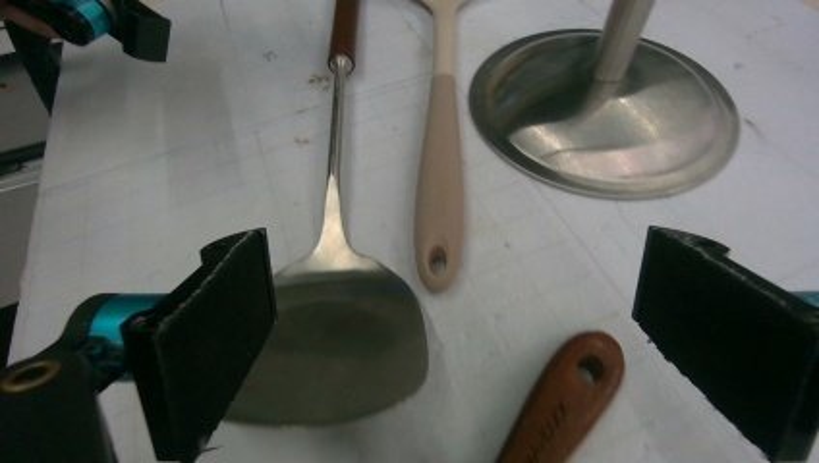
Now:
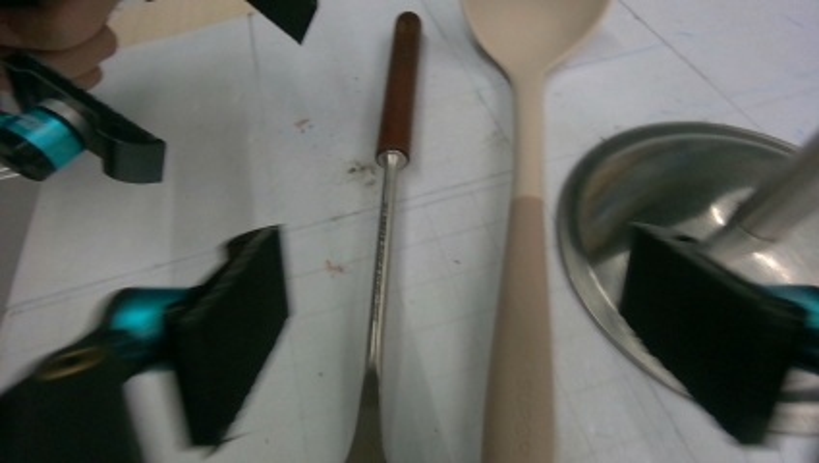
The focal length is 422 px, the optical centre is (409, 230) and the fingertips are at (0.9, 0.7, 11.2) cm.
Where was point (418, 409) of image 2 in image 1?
[369, 216]
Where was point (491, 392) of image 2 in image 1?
[419, 189]
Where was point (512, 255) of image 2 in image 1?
[432, 110]
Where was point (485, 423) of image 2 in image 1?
[416, 209]
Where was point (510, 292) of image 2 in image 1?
[431, 131]
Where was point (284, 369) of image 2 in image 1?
[268, 204]
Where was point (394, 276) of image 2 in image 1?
[347, 141]
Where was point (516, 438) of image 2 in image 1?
[436, 207]
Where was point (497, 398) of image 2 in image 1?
[423, 190]
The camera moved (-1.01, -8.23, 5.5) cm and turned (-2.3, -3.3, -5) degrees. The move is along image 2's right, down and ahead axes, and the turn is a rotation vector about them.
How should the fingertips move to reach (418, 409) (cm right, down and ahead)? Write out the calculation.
Same point in image 1: (369, 216)
Lens distortion: small
With the camera's turn undone = (369, 216) rotated by (2.3, 3.3, 5) degrees = (395, 197)
Shift in y = 197 - 409 = -212 px
Pixels from centre = 197 - 230 = -33 px
Depth = (focal length * move down - pixels from centre * move ahead) / shift = (422 * (-8.23) - (-33) * 5.5) / (-212) = (-3473.06 - (-181.5)) / (-212) = -3291.56 / (-212) = 15.5 cm
Right of the camera = (x - centre x) * depth / focal length = (418 - 409) * 15.5 / 422 = 0.3 cm
Down from the camera = (y - centre y) * depth / focal length = (409 - 230) * 15.5 / 422 = 6.6 cm
From the fingertips = (right, down, depth) - fingertips = (0.3, 6.6, 15.5) - (0.9, 0.7, 11.2) = (-0.6, 5.9, 4.3) cm
Would the fingertips close on that exact spot? no
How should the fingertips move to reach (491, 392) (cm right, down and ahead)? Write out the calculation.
Same point in image 1: (419, 189)
Lens distortion: small
With the camera's turn undone = (419, 189) rotated by (2.3, 3.3, 5) degrees = (448, 174)
Shift in y = 174 - 392 = -218 px
Pixels from centre = 174 - 230 = -56 px
Depth = (focal length * move down - pixels from centre * move ahead) / shift = (422 * (-8.23) - (-56) * 5.5) / (-218) = (-3473.06 - (-308)) / (-218) = -3165.06 / (-218) = 14.5 cm
Right of the camera = (x - centre x) * depth / focal length = (491 - 409) * 14.5 / 422 = 2.8 cm
Down from the camera = (y - centre y) * depth / focal length = (392 - 230) * 14.5 / 422 = 5.6 cm
From the fingertips = (right, down, depth) - fingertips = (2.8, 5.6, 14.5) - (0.9, 0.7, 11.2) = (1.9, 4.9, 3.3) cm
Would the fingertips close on that exact spot? no
